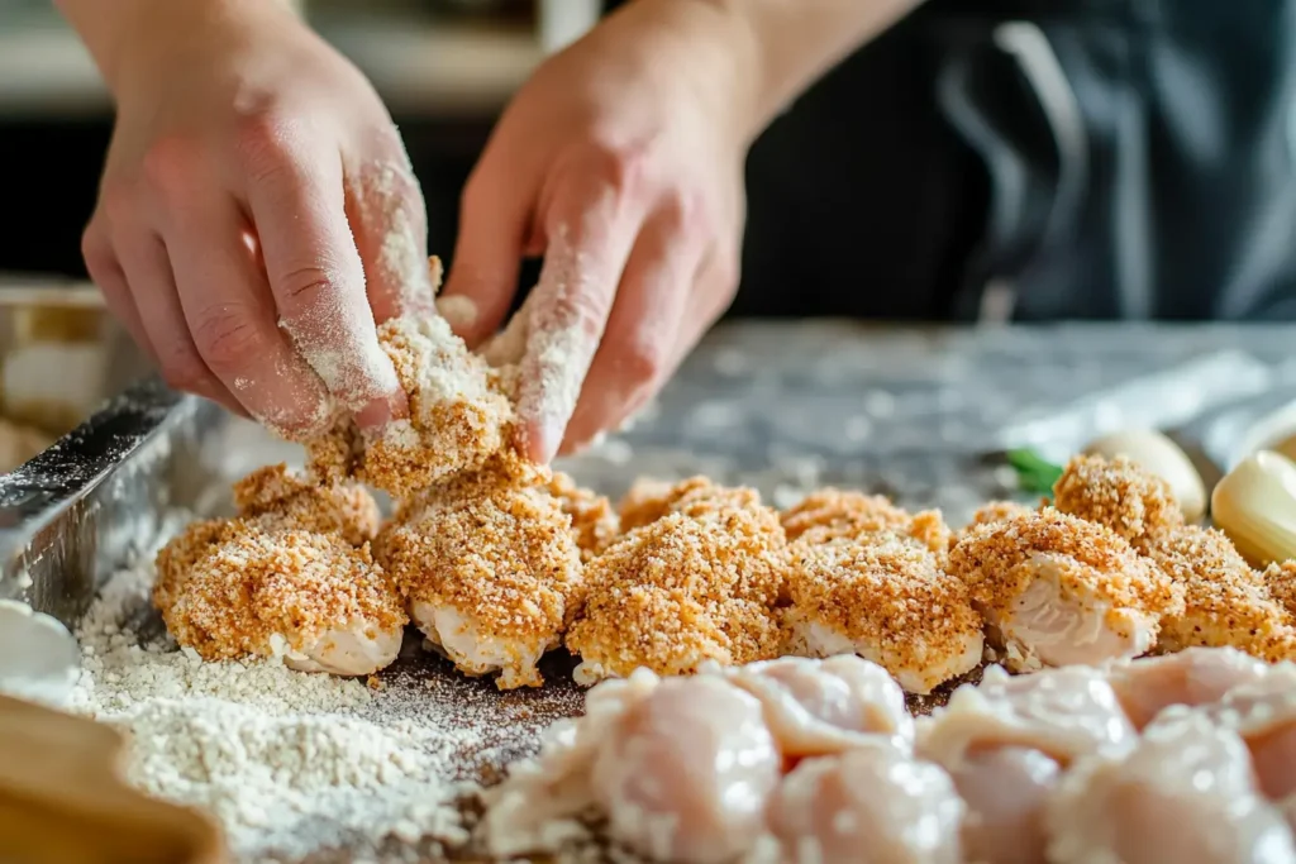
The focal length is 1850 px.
What gripper opening do I need for the breaded chicken piece at (x=282, y=580) (cm)? Number only.
5.1

